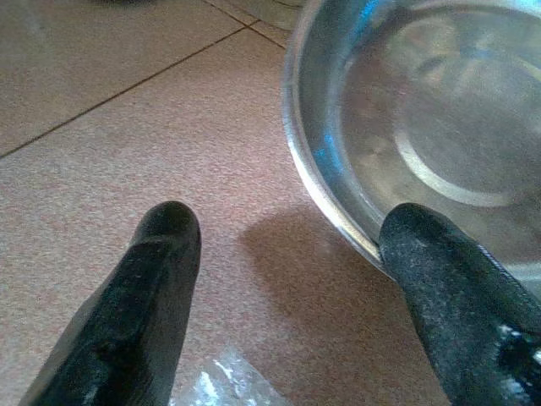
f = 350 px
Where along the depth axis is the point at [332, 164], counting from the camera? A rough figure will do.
The range from the camera to the point at [332, 164] is 5 in.
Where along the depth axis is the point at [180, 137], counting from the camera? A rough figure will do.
The range from the camera to the point at [180, 137] is 6 in.
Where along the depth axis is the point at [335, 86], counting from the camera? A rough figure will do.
The range from the camera to the point at [335, 86] is 5 in.
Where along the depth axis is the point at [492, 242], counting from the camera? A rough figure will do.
The range from the camera to the point at [492, 242] is 5 in.
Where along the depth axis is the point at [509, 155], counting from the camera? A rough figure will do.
The range from the camera to the point at [509, 155] is 5 in.
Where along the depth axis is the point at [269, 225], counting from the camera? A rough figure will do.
The range from the camera to the point at [269, 225] is 5 in.
